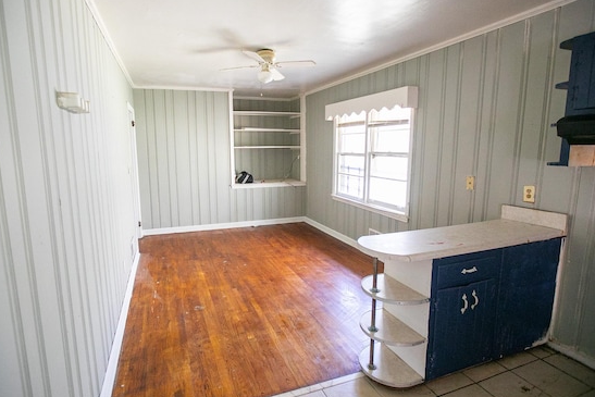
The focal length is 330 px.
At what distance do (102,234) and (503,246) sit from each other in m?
2.61

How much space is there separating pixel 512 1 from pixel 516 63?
460mm

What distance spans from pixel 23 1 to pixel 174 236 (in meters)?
4.55

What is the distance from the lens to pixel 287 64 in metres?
3.38

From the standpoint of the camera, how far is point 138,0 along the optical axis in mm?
2111

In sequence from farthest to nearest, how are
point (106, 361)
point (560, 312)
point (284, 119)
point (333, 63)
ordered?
point (284, 119) → point (333, 63) → point (560, 312) → point (106, 361)

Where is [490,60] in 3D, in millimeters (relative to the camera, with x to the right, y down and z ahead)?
(1549, -1117, 2731)

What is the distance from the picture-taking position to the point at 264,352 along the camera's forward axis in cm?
237

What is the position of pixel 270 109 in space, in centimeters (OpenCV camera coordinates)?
(-55, -176, 646)

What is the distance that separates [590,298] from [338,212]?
10.5 ft

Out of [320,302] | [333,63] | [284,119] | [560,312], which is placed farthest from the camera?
[284,119]

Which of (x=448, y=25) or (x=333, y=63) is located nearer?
(x=448, y=25)

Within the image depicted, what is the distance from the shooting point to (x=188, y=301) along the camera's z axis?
3.14 metres

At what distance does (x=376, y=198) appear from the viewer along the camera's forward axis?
14.1ft

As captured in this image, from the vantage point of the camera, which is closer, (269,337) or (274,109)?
(269,337)

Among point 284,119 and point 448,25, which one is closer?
point 448,25

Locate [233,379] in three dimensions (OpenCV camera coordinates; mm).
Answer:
(-419, 1168, 2097)

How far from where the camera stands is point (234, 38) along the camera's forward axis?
9.40 feet

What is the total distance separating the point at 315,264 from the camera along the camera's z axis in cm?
413

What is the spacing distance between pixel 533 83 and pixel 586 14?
1.49ft

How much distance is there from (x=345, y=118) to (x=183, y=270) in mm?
3060

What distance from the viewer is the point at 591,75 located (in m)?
1.94

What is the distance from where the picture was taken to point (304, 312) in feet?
9.70
